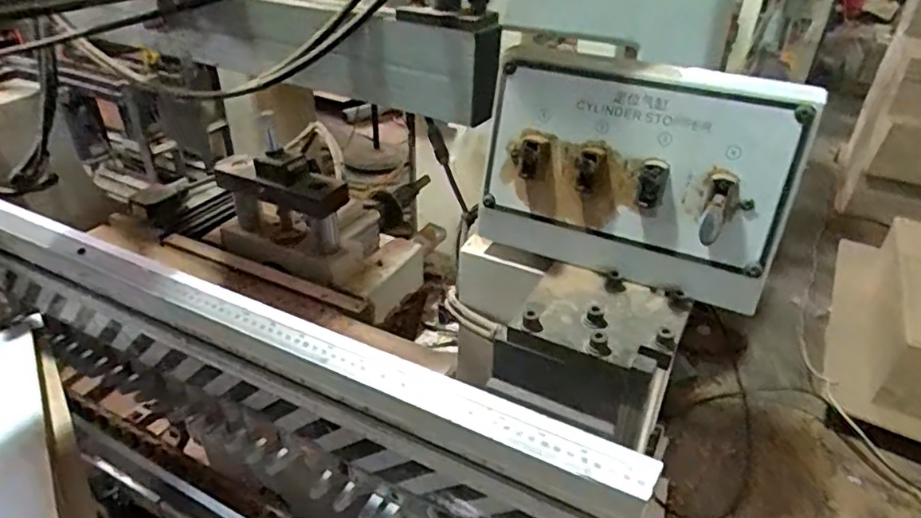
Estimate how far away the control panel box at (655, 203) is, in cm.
45.9
